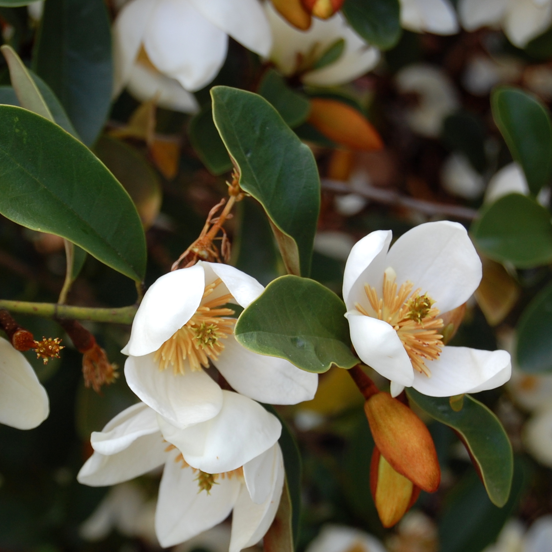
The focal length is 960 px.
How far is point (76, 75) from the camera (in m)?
0.271
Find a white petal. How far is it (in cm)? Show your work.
Pixel: (226, 435)
Edges: (176, 447), (279, 421)
Apparent size = sqrt((279 - 176)^2 + (447 - 421)^2) = 106 px
True size ≈ 2.3 cm
Distance from the camera = focal length * true size / apparent size = 960 * 2.3 / 106 = 20.8 cm
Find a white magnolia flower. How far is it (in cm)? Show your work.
Pixel: (198, 468)
Edges: (93, 448), (282, 483)
Apparent size = sqrt((282 - 93)^2 + (483 - 448)^2) = 192 px
True size ≈ 4.3 cm
Distance from the camera = focal length * true size / apparent size = 960 * 4.3 / 192 = 21.5 cm
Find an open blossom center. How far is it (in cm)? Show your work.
Pixel: (407, 319)
Edges: (383, 273), (437, 358)
Apparent size = sqrt((437 - 383)^2 + (358 - 273)^2) = 101 px
True size ≈ 2.3 cm
Distance from the camera = focal length * true size / apparent size = 960 * 2.3 / 101 = 21.9 cm
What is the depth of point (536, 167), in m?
0.306
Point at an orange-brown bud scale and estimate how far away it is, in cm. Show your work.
Pixel: (404, 441)
Edges: (373, 396), (436, 488)
Apparent size = sqrt((436 - 373)^2 + (488 - 396)^2) = 112 px
True size ≈ 2.4 cm
Distance from the camera = focal length * true size / apparent size = 960 * 2.4 / 112 = 20.6 cm
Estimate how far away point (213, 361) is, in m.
0.222
